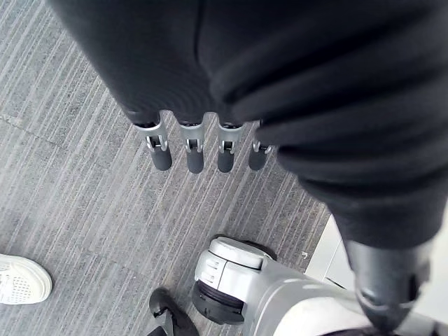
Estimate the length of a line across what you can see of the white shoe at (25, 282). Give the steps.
Real size ≈ 11.4 cm
Opposite edges: (25, 258), (25, 303)
Size in the image = 303 − 258 = 45 px
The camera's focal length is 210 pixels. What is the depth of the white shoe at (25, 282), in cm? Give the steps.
Depth = focal length × real size / size in the image = 210 × 11.4 / 45 = 53.2 cm
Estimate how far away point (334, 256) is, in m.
0.502
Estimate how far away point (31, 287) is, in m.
0.533
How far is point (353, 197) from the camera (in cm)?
7.0
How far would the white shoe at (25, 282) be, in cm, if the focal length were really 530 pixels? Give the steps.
Depth = focal length × real size / size in the image = 530 × 11.4 / 45 = 134.3 cm
